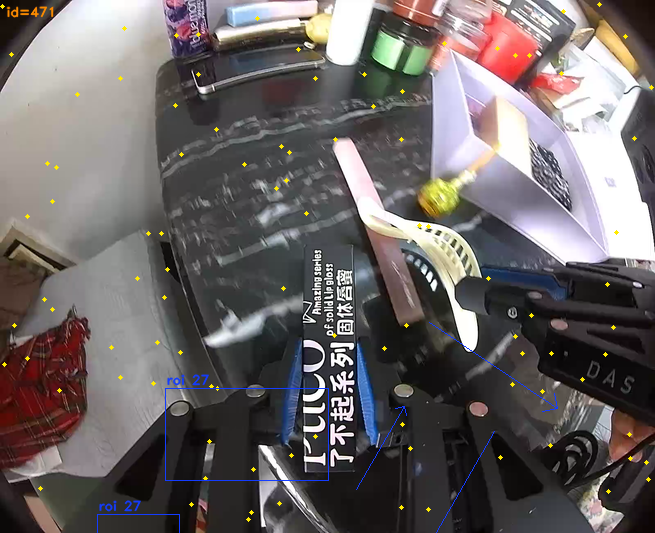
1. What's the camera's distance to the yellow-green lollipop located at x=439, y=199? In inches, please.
It's roughly 5.8 in from the lens.
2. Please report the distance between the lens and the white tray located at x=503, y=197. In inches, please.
It's roughly 6.3 in from the lens.
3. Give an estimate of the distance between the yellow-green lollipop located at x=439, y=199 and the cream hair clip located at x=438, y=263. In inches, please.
About 1.8 in apart.
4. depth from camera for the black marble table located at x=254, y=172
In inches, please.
It's 6.3 in away.
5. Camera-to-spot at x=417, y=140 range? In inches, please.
About 7.6 in from the camera.
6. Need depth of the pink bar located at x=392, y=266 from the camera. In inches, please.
Approximately 5.5 in.
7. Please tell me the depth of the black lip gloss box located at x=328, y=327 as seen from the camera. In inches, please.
The camera is 4.5 in from the black lip gloss box located at x=328, y=327.
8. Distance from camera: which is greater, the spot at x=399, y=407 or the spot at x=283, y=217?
The spot at x=283, y=217 is further.
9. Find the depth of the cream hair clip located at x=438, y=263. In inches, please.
The cream hair clip located at x=438, y=263 sits about 5.3 in away.
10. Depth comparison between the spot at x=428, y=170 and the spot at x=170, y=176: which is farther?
It's the spot at x=428, y=170.
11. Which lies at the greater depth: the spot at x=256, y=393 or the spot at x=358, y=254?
The spot at x=358, y=254 is further away.
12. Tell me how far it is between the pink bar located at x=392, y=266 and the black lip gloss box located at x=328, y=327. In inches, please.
That's roughly 2.1 in.
